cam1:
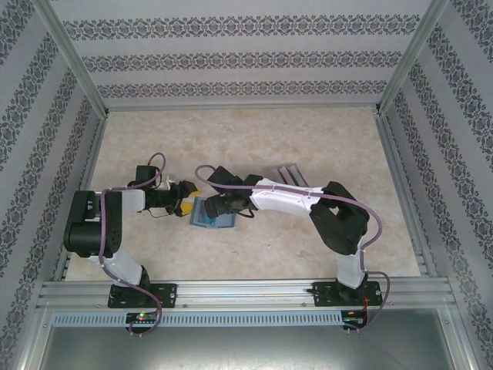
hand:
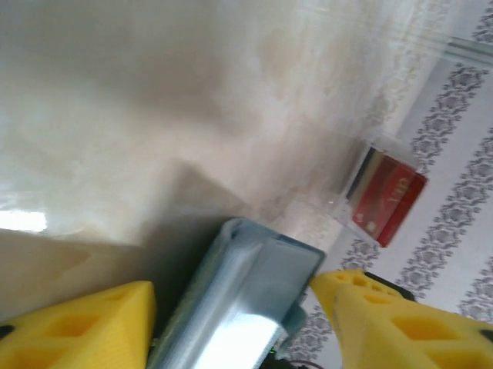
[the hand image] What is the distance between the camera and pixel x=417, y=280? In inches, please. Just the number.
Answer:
28.9
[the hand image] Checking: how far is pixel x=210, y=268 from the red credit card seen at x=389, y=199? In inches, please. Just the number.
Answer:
10.9
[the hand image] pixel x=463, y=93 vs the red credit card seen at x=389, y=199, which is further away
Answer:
pixel x=463, y=93
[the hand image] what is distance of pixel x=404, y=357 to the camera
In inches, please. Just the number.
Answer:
2.2
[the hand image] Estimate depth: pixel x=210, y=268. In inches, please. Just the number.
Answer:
4.0
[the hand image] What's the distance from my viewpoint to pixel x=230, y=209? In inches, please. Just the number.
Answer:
5.4
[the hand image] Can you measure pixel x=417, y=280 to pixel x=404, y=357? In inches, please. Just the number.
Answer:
32.0
